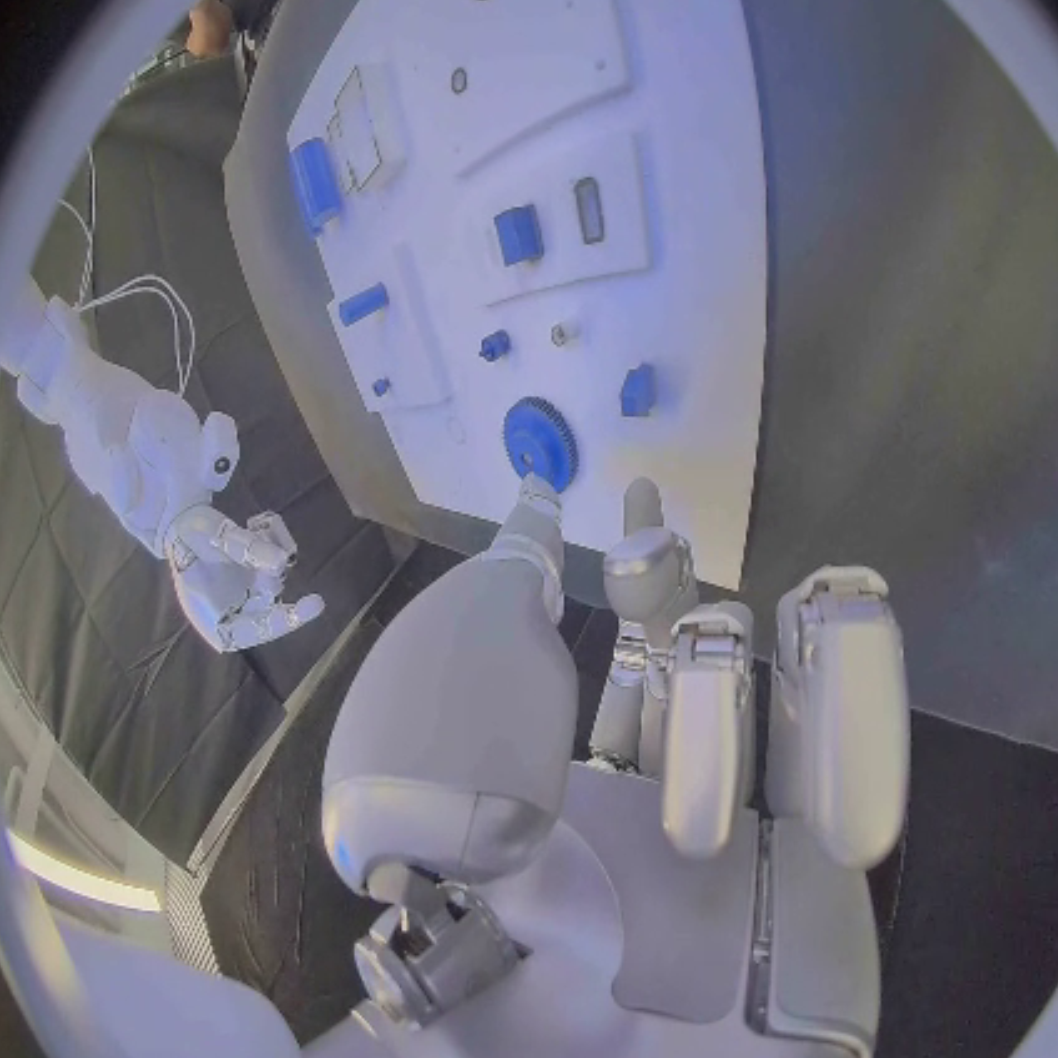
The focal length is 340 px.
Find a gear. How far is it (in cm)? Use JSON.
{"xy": [540, 437], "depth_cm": 21.3}
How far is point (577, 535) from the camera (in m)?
0.276
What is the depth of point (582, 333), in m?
0.171
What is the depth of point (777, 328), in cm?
12.3
